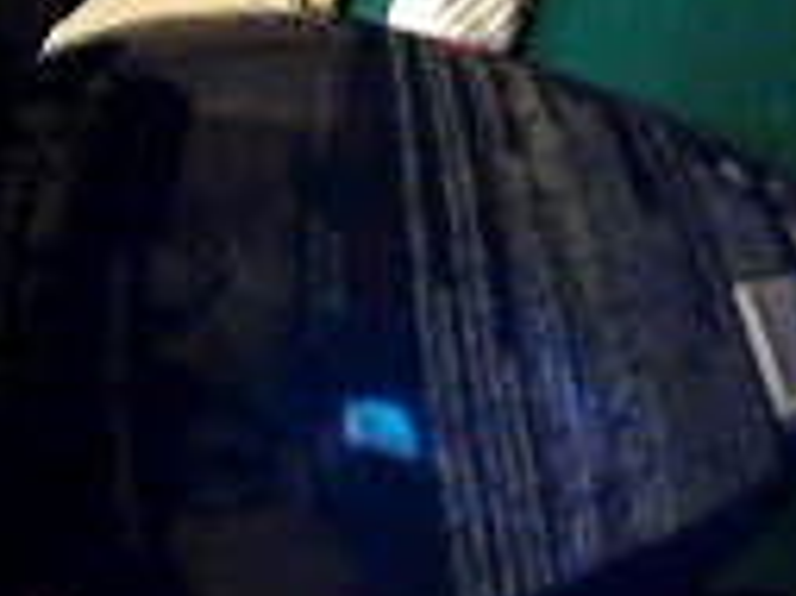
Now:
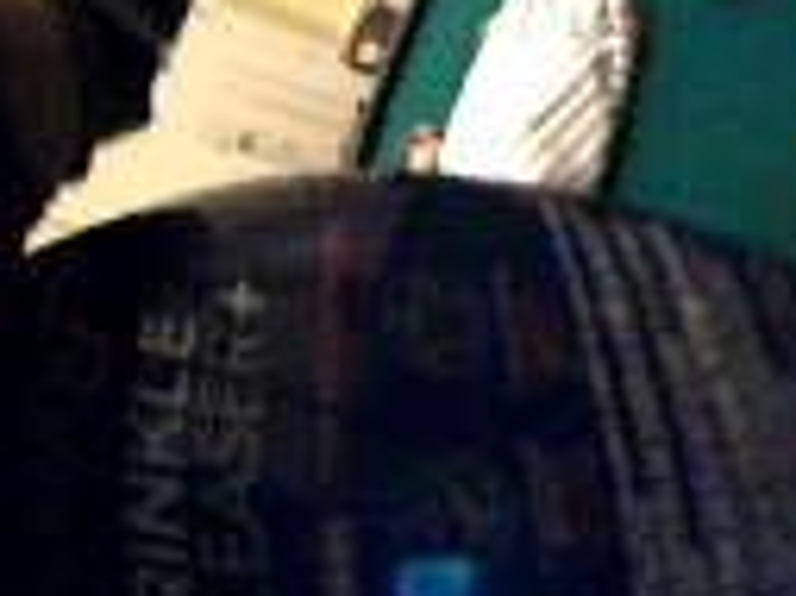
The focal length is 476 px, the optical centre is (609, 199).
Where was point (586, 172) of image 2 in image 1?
[494, 40]
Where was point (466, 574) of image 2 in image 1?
on the gripper
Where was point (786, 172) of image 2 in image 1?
[662, 16]
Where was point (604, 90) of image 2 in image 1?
out of view
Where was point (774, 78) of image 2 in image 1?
out of view
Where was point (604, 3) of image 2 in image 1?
out of view
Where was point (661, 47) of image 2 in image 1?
out of view
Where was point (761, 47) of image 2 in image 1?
out of view
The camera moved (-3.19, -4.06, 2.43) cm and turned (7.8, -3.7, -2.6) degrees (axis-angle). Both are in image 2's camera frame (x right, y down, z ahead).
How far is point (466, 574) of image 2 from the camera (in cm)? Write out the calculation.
In image 1: it moves with the camera, so can't triangulate
Depth by eye ≈ 3.9 cm
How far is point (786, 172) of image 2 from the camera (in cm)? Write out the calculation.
In image 1: (662, 16)
Lens distortion: too large to triangulate
Depth by eye ≈ 18.5 cm
